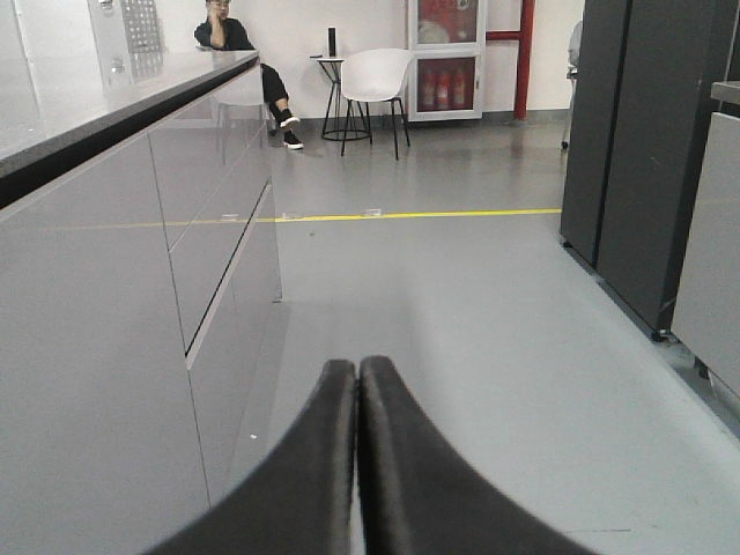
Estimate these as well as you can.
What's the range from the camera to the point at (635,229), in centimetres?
193.7 cm

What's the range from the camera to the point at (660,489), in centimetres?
128.5 cm

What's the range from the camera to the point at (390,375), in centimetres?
10.6 cm

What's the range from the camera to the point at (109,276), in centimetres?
66.4 cm

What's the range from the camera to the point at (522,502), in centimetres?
126.4 cm

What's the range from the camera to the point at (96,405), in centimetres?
62.1 cm

